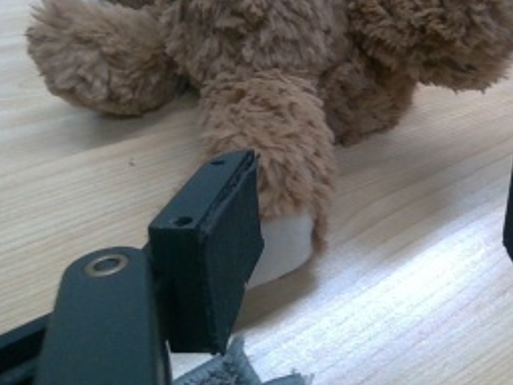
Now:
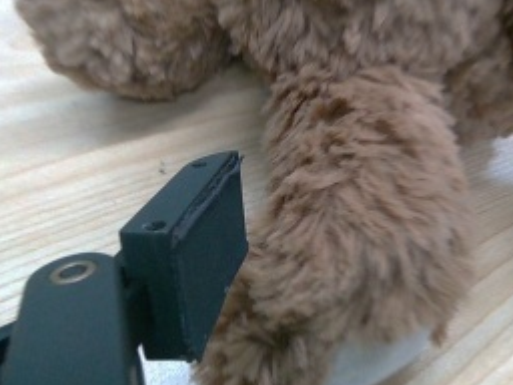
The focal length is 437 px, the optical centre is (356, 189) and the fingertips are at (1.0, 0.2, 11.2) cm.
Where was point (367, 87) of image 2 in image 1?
[257, 81]
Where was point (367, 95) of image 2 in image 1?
[257, 86]
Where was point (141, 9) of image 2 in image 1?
[114, 48]
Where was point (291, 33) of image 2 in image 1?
[211, 53]
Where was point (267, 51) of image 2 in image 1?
[197, 67]
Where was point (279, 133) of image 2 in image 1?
[205, 118]
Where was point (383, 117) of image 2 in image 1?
[266, 98]
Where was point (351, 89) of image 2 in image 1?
[247, 83]
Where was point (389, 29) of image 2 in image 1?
[271, 45]
